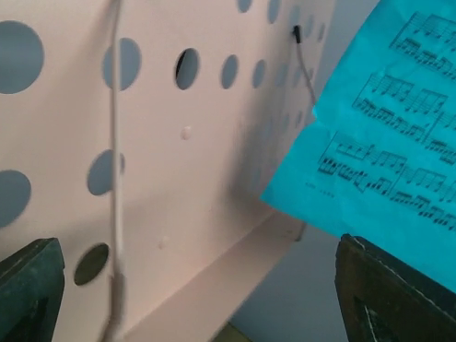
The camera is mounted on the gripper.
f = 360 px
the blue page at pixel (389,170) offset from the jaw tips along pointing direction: 122 mm
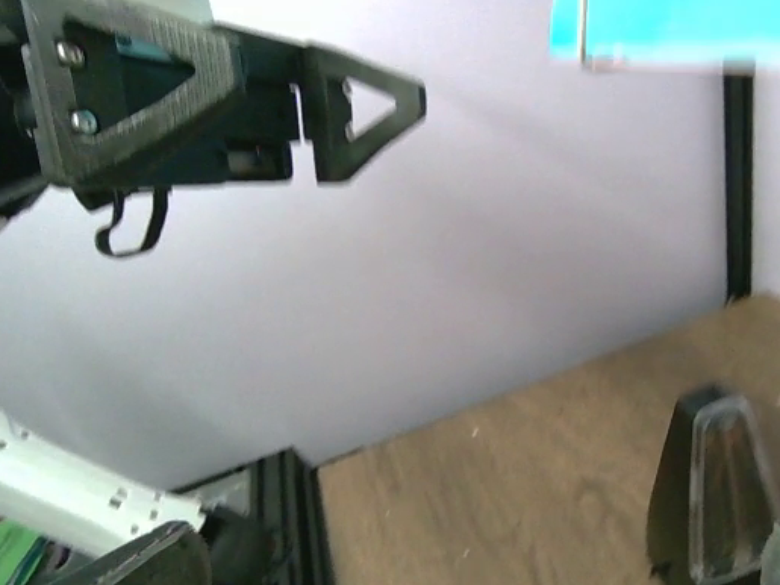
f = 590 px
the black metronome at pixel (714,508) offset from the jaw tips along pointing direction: 273 mm
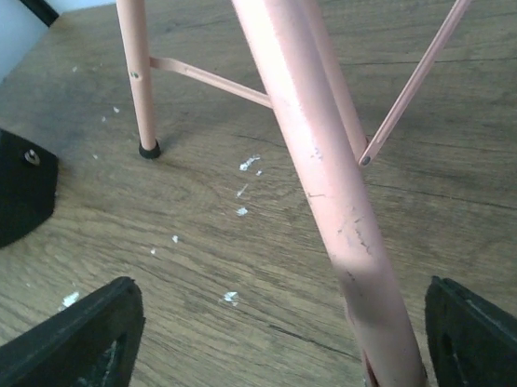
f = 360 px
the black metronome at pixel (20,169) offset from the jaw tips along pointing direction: 272 mm
